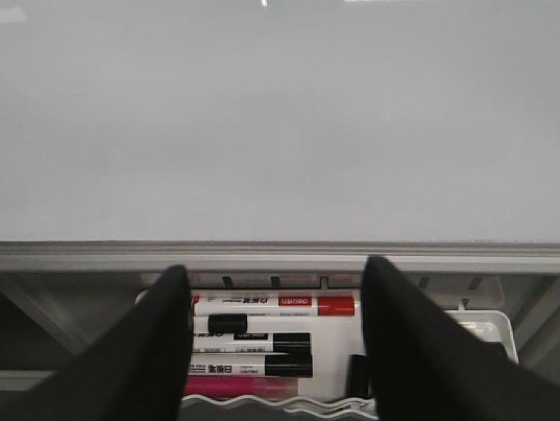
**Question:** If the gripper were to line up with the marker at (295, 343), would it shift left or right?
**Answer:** right

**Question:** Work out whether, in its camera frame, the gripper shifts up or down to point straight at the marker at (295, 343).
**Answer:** down

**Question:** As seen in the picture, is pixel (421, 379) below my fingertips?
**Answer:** yes

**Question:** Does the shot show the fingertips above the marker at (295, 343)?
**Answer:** yes

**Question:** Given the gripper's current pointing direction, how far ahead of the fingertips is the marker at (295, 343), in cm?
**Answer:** 24.1 centimeters

